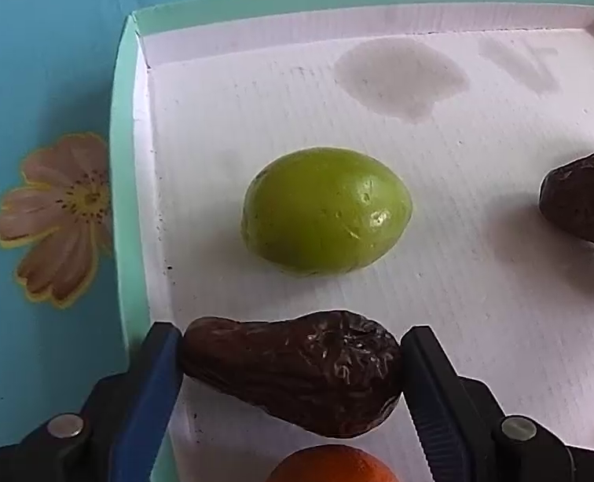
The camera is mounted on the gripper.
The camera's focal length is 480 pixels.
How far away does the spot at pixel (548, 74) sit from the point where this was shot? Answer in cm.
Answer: Estimated at 21.0 cm.
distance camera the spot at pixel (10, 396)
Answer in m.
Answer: Roughly 0.132 m.
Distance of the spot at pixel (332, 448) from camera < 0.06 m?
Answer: No.
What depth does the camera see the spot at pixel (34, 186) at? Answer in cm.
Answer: The depth is 17.0 cm.
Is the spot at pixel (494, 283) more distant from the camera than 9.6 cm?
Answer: Yes.
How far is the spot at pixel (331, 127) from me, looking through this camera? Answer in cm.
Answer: About 18.5 cm from the camera.
